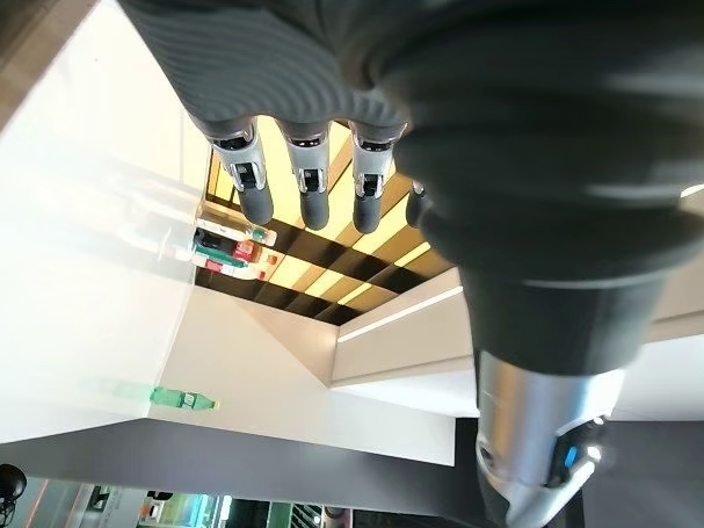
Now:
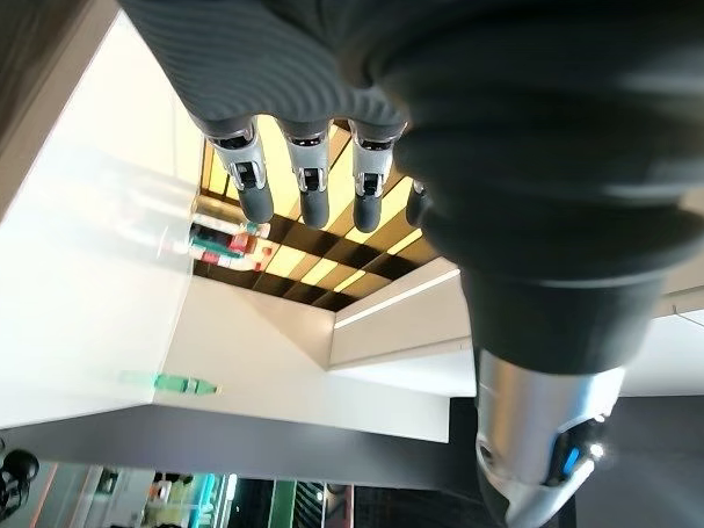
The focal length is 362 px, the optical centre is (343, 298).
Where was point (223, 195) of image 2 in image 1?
[229, 201]
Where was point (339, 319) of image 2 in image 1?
[342, 333]
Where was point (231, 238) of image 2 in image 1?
[235, 245]
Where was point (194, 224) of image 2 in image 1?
[198, 230]
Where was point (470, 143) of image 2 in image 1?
on the gripper
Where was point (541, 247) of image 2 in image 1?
on the gripper
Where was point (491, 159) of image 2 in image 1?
on the gripper
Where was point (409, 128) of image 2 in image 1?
on the gripper
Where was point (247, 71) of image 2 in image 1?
on the gripper
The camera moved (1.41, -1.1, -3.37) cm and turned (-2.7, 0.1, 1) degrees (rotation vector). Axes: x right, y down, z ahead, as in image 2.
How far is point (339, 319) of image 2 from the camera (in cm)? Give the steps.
Match in image 1: (342, 333)
Lens distortion: small
With the camera's turn undone = (342, 333) rotated by (2.7, -0.1, -1) degrees = (342, 316)
Parallax in x = 342 - 339 = 3 px, too small to triangulate
Depth: about 153.5 cm
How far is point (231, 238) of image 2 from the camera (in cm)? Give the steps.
Match in image 1: (235, 245)
Lens distortion: small
With the camera's turn undone = (235, 245) rotated by (2.7, -0.1, -1) degrees = (232, 229)
Parallax in y = 229 - 238 = -9 px, too small to triangulate
Depth: about 95.6 cm
